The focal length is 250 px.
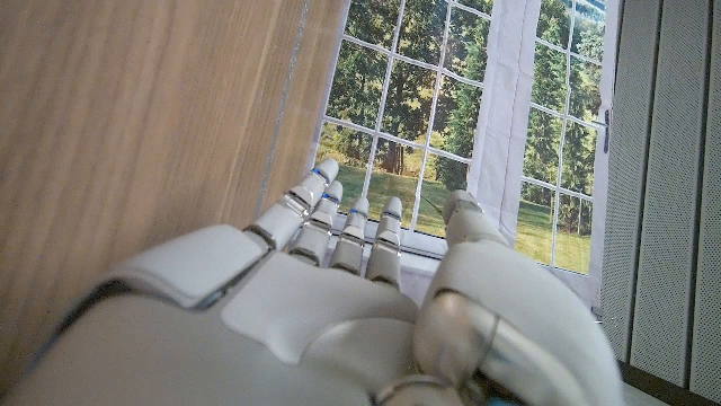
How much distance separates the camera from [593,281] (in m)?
0.667

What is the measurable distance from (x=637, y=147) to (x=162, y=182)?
1906 mm

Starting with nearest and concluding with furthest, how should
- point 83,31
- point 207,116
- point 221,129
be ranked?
point 83,31, point 207,116, point 221,129

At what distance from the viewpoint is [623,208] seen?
127.3cm

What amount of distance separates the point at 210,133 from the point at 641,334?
173.0 cm

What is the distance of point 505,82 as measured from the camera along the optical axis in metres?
0.680

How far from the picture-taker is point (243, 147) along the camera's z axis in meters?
0.239

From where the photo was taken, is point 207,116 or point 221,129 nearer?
point 207,116

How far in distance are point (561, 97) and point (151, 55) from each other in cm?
91.4

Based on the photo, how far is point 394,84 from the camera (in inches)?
24.55

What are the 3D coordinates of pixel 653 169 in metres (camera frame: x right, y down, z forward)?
(1.395, -0.188, 1.209)

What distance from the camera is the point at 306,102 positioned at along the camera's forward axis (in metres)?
0.442

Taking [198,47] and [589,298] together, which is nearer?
[198,47]

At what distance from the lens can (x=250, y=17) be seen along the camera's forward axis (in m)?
0.202

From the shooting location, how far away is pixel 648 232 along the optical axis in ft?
3.858

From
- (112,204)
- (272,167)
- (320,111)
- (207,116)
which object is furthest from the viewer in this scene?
(320,111)

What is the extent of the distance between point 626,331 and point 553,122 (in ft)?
3.669

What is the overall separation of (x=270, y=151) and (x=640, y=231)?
1.695m

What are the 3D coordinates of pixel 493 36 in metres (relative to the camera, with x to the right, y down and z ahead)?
(0.355, -0.445, 0.689)

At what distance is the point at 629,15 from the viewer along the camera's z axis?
142.0 centimetres

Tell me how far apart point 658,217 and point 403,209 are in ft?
4.531

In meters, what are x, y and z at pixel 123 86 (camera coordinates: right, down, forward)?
(-0.108, -0.052, 0.112)

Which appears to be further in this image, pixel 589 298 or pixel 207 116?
pixel 589 298
